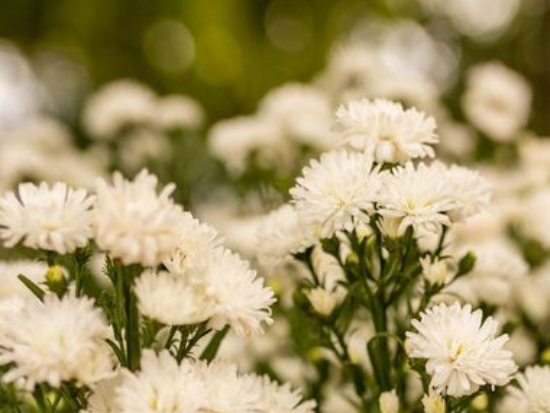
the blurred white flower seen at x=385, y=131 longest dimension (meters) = 0.03
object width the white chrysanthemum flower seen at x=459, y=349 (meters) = 0.03
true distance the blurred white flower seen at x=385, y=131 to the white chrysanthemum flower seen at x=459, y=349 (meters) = 0.08
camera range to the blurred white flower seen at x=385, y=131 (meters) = 0.47
